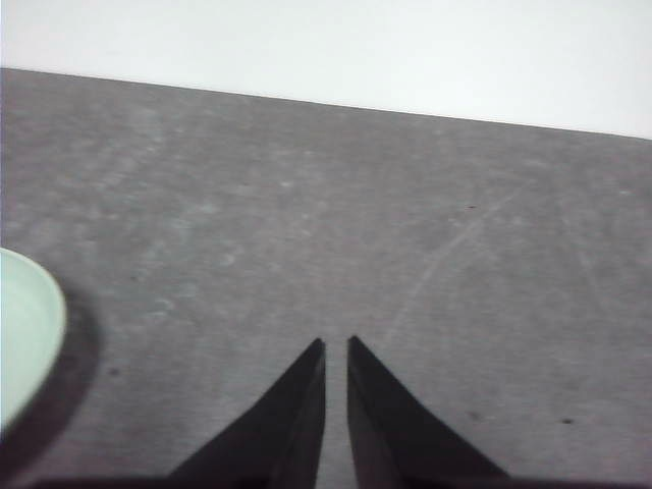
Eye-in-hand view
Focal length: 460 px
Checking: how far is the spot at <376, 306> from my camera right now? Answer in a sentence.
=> The spot at <376, 306> has a depth from the camera of 32.1 centimeters.
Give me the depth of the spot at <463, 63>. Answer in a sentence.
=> The z-distance from the camera to the spot at <463, 63> is 64.5 centimeters.
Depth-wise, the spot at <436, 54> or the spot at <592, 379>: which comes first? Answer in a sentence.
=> When the spot at <436, 54> and the spot at <592, 379> are compared by distance to the camera, the closer is the spot at <592, 379>.
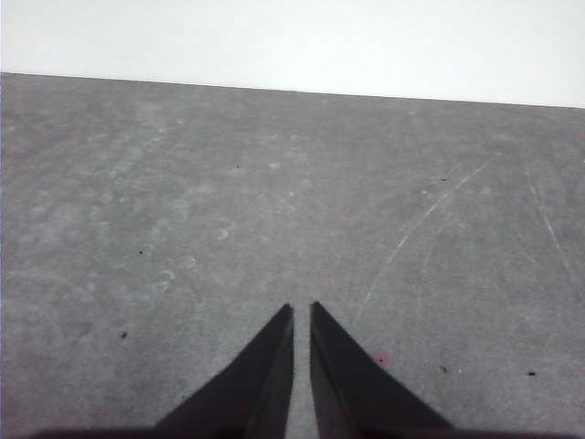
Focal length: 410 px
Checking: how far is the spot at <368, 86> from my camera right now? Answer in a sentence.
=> The spot at <368, 86> has a depth from the camera of 67.1 centimeters.
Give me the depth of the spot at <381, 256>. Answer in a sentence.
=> The z-distance from the camera to the spot at <381, 256> is 33.7 centimeters.
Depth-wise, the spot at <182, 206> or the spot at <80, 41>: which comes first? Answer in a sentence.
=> When the spot at <182, 206> and the spot at <80, 41> are compared by distance to the camera, the closer is the spot at <182, 206>.
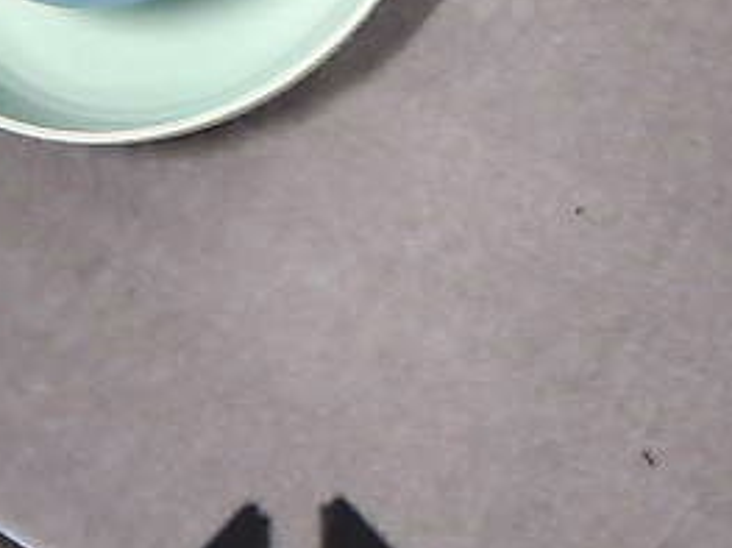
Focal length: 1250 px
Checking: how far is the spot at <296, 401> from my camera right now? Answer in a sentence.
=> The spot at <296, 401> has a depth from the camera of 36.8 centimeters.
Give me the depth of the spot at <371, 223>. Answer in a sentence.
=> The z-distance from the camera to the spot at <371, 223> is 38.2 centimeters.
